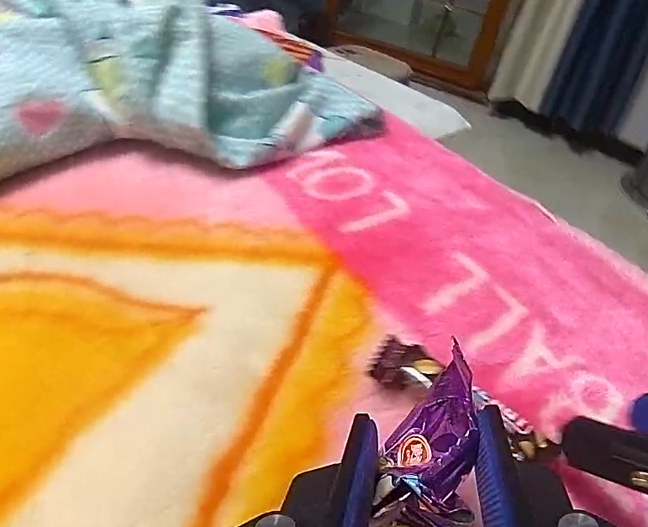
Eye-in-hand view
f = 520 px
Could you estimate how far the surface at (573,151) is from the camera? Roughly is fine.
1.89 meters.
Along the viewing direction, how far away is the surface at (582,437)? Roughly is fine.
0.15 meters.
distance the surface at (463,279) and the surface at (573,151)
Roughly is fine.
1.94 meters.
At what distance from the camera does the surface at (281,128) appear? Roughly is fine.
0.32 meters.
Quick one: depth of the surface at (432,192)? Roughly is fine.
0.32 meters.
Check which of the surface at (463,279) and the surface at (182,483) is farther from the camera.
The surface at (463,279).
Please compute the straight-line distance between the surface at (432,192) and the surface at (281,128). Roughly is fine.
0.10 meters.
